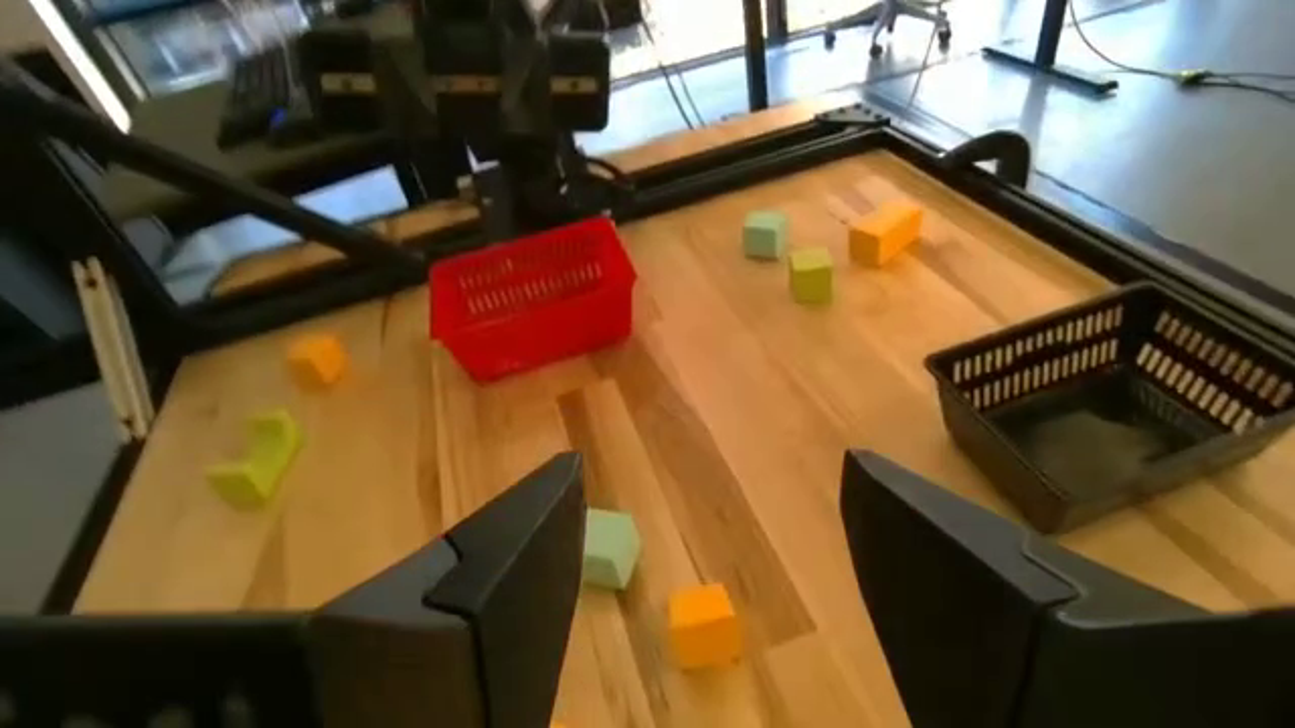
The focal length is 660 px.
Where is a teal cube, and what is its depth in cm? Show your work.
Pixel: (610, 524)
Edges: (608, 586), (613, 512)
Size in pixels = sqrt((613 - 608)^2 + (586 - 512)^2) = 74 px
Actual size ≈ 3.9 cm
Depth = focal length * actual size / size in pixels = 660 * 3.9 / 74 = 34.8 cm
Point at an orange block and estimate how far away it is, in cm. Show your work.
Pixel: (883, 231)
Edges: (851, 252), (922, 213)
Size in pixels = sqrt((922 - 851)^2 + (252 - 213)^2) = 81 px
Actual size ≈ 7.0 cm
Depth = focal length * actual size / size in pixels = 660 * 7.0 / 81 = 57.0 cm
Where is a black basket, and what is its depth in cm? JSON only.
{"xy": [1117, 397], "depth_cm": 39.6}
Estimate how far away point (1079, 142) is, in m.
2.44
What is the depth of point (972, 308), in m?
0.48
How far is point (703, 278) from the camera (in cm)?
56.4
